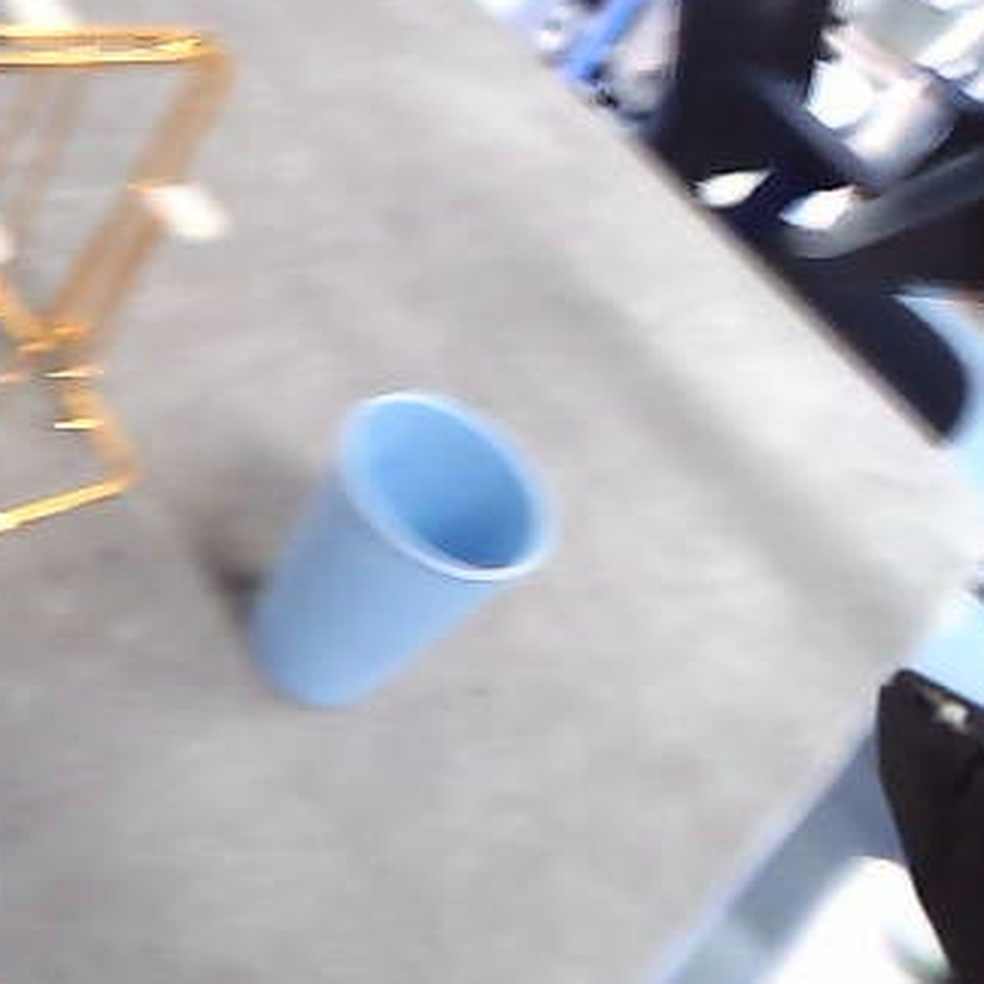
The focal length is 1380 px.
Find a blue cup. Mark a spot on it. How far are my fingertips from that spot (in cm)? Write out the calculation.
Where the fingertips would meet: at (416, 723), depth ≈ 13.3 cm
Blue cup: at (390, 542), depth ≈ 43.4 cm
Ahead = object depth - fingertip depth = 43.4 - 13.3 = 30.1 cm
Right of the fingertips ≈ -0.9 cm
Down from the fingertips ≈ 0.4 cm
Straight-line distance = √(ahead² + right² + down²) = √(30.1² + (-0.9)² + 0.4²) = 30.1 cm
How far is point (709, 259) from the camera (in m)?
0.974
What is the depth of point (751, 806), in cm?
61.4
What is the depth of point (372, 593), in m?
0.460
